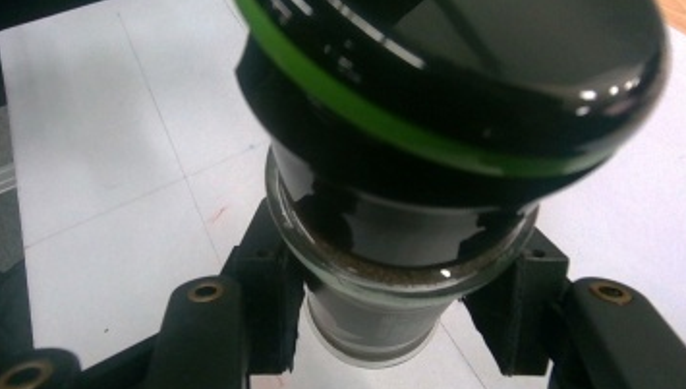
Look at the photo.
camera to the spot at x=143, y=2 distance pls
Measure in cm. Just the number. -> 40.6
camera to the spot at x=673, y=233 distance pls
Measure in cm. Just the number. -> 23.9
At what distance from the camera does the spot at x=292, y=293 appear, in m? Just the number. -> 0.081
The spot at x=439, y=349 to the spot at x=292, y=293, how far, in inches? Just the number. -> 6.2
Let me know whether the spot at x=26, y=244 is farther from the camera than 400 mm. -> Nope
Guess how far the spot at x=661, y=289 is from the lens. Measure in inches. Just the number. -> 8.7
